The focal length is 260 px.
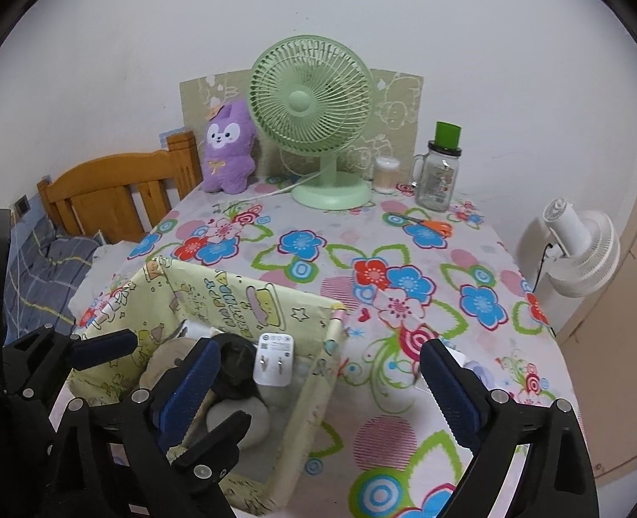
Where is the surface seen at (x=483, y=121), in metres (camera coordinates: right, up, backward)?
(0.409, 0.347, -0.484)

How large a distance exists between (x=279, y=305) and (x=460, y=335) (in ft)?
0.720

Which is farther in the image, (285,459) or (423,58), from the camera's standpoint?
(423,58)

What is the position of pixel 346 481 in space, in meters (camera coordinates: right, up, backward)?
(0.023, -0.183, -0.155)

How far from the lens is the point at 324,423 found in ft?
0.652

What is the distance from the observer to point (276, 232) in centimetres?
43.6

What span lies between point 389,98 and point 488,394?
0.611 metres

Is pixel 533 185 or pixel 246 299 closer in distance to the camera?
pixel 246 299

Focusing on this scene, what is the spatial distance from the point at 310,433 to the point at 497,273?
0.386 metres

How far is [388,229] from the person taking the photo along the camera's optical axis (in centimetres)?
44.5

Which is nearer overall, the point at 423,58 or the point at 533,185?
the point at 423,58

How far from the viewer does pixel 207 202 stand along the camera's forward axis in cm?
53.8

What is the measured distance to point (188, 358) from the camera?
0.089m

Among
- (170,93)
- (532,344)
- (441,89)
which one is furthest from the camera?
(170,93)

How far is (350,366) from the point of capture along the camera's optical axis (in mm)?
246

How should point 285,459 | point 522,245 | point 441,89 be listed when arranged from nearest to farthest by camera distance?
point 285,459, point 441,89, point 522,245

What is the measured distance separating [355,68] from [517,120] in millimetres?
491

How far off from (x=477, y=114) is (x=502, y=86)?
11.6cm

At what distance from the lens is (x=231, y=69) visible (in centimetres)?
47.5

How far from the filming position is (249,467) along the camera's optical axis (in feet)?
0.521

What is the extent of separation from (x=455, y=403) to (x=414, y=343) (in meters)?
0.206

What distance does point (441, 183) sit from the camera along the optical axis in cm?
46.6

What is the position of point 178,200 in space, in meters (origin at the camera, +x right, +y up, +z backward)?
(-0.430, 0.181, -0.702)
